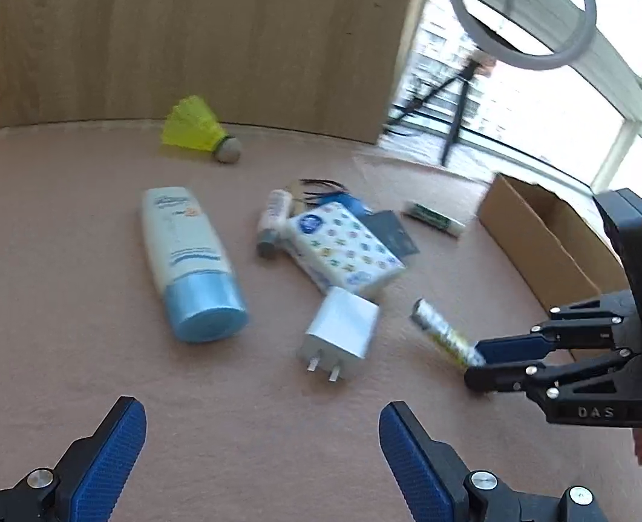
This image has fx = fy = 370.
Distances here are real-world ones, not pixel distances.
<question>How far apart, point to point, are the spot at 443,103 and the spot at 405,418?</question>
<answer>The spot at 443,103 and the spot at 405,418 sit about 0.731 m from each other.</answer>
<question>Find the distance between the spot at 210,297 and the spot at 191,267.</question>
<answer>The 3D distance between the spot at 210,297 and the spot at 191,267 comes to 0.024 m.</answer>
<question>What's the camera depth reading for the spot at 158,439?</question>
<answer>The range from the camera to the spot at 158,439 is 0.150 m.</answer>
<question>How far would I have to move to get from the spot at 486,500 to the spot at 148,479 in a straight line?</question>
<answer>The segment joining the spot at 486,500 and the spot at 148,479 has a length of 0.142 m.</answer>
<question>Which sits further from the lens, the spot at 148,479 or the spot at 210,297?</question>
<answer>Of the spot at 210,297 and the spot at 148,479, the camera is farther from the spot at 210,297.</answer>
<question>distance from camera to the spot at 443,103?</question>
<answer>The spot at 443,103 is at a depth of 0.687 m.</answer>
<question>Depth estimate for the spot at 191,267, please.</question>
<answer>The camera depth at the spot at 191,267 is 0.203 m.</answer>
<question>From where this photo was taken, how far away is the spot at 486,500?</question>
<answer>The z-distance from the camera to the spot at 486,500 is 0.063 m.</answer>
